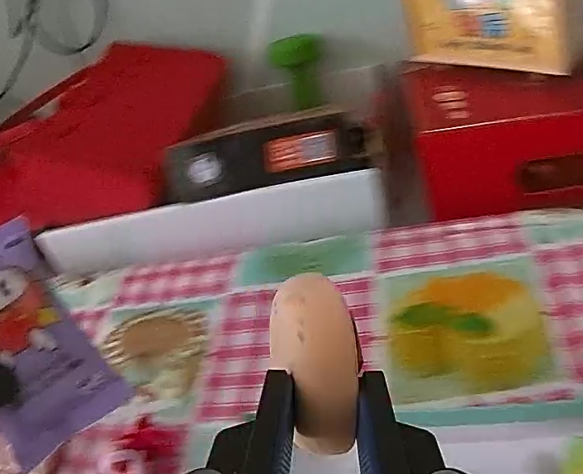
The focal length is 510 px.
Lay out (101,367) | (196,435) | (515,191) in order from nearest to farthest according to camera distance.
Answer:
(101,367) < (196,435) < (515,191)

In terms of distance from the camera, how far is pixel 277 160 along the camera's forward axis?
0.475 metres

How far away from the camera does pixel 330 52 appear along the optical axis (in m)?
0.694

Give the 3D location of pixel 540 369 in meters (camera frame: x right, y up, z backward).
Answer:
(0.151, -0.081, -0.275)

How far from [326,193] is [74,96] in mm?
377

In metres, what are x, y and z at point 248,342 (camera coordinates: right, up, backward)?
(-0.032, -0.078, -0.370)

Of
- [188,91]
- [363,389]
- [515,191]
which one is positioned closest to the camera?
[363,389]

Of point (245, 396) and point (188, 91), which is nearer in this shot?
point (245, 396)

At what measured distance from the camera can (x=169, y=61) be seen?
2.198ft

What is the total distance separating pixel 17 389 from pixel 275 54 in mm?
577

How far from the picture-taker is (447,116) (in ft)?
1.593

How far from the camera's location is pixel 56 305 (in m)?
0.201

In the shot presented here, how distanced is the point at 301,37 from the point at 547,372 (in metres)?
0.549

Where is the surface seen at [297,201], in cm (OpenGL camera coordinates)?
(0.6, 3.3, -47.7)

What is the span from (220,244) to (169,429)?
0.741ft

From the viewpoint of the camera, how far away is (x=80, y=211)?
0.549 m

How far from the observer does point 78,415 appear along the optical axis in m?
0.189

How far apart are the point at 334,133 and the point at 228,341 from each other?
8.43 inches

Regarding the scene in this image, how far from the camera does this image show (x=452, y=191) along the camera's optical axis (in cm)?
47.4

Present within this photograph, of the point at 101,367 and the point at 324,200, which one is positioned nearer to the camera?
the point at 101,367

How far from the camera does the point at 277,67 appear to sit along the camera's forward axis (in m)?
0.666

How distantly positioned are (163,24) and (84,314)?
46.6 centimetres

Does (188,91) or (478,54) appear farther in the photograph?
(188,91)
